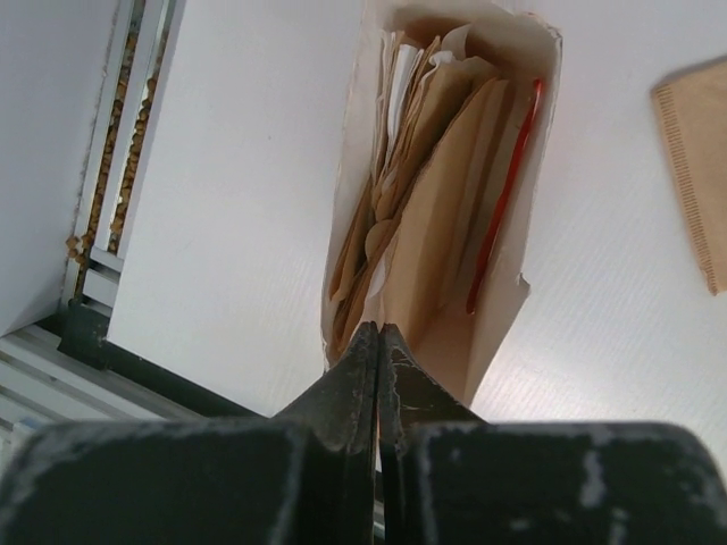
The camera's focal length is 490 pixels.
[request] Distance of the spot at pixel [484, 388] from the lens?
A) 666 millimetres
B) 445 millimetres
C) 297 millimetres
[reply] C)
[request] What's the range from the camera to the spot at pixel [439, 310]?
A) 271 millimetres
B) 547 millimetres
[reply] A)
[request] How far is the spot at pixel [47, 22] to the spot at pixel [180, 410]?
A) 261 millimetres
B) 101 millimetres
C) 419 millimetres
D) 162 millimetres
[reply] A)
